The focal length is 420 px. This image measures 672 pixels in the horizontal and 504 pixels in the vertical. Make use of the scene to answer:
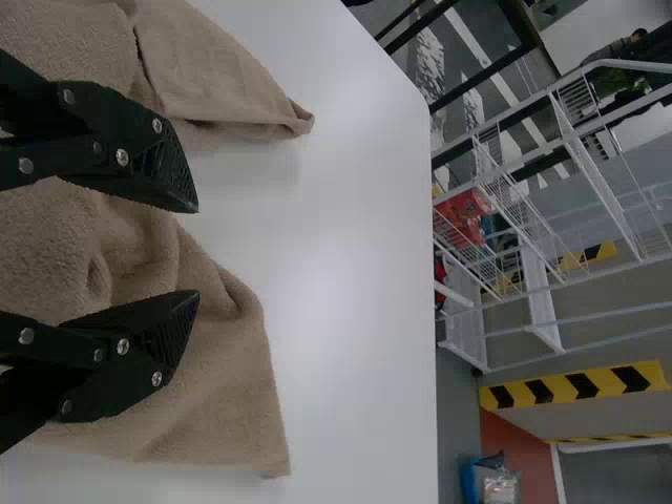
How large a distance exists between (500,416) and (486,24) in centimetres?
571.7

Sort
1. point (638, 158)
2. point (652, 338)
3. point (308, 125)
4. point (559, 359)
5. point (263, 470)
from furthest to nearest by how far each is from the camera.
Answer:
point (638, 158) > point (559, 359) > point (652, 338) > point (308, 125) > point (263, 470)

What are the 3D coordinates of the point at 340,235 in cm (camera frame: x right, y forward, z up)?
(0.0, 44.1, 1.5)

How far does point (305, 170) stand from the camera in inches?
17.23

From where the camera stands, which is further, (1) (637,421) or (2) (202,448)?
(1) (637,421)

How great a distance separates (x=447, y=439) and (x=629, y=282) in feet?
3.607

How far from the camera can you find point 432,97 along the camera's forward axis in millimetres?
3282

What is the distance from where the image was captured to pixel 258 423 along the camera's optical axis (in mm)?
276

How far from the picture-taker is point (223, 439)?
0.834ft

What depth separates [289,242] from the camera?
383mm

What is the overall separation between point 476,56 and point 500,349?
13.081 feet

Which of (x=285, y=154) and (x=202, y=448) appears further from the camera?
(x=285, y=154)

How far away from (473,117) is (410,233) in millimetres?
3709

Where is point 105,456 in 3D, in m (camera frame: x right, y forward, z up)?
(-0.120, 0.209, -0.106)

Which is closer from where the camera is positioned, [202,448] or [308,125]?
[202,448]

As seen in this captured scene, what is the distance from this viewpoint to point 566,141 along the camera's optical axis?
3.696ft

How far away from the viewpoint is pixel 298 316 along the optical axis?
1.173ft

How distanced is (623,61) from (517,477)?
5.403 feet

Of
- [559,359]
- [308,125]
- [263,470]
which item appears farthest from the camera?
[559,359]

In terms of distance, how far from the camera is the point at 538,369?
1.981m

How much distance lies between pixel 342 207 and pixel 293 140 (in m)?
0.090

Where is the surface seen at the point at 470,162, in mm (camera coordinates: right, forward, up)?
(1008, 3203, 679)

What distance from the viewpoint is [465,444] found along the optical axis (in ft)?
6.186
